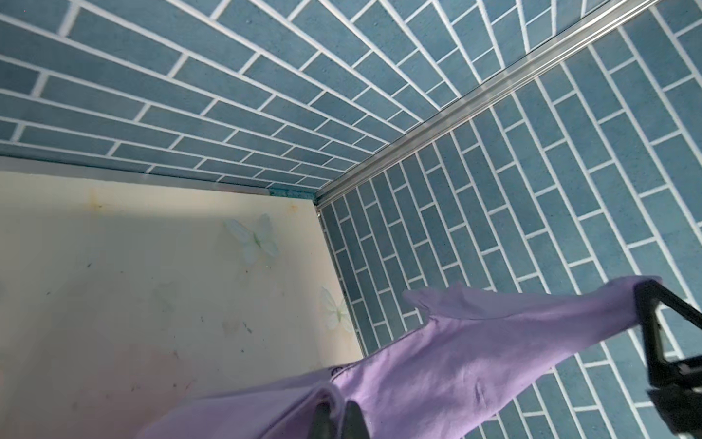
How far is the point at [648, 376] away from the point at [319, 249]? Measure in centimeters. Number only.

57.8

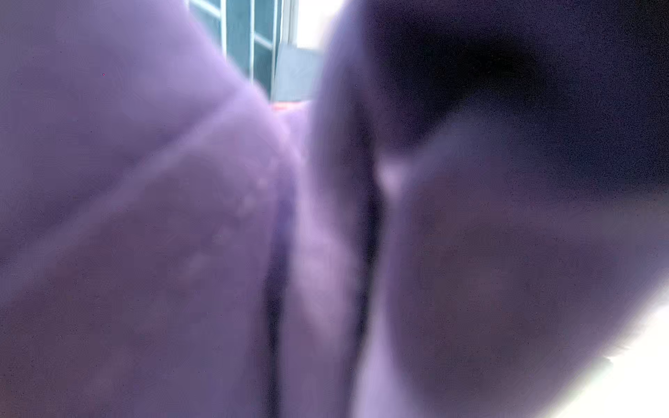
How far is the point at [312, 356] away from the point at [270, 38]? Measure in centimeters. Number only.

33.9

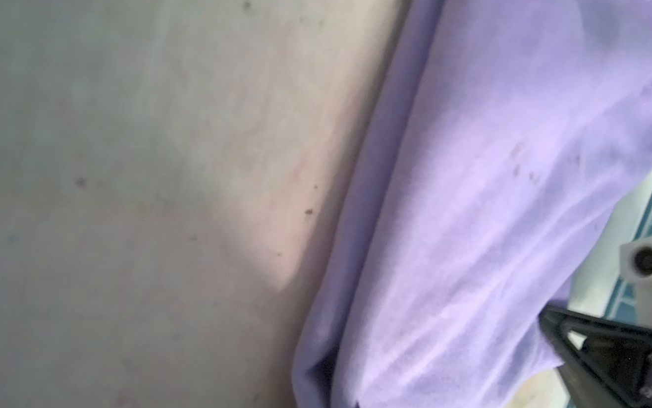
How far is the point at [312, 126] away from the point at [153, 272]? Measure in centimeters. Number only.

4.1

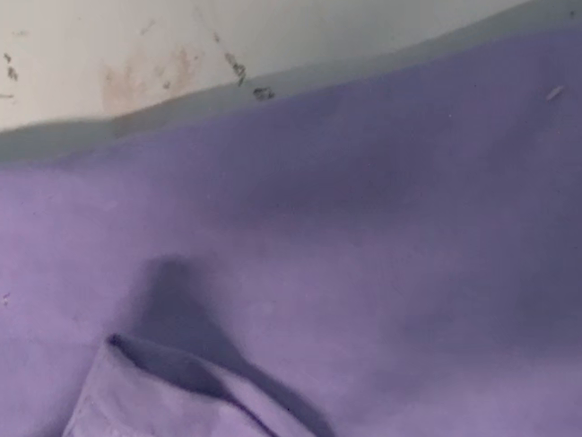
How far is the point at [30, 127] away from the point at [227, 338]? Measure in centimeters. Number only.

8.3

